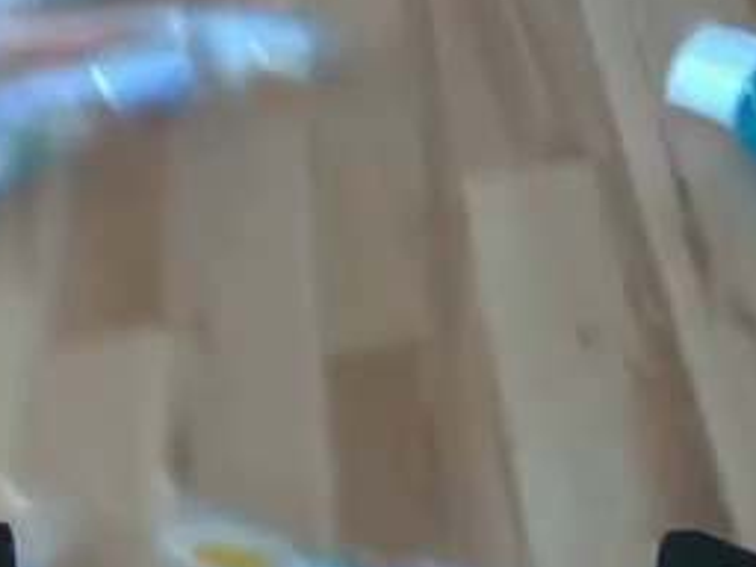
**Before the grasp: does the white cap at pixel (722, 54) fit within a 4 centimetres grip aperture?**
yes

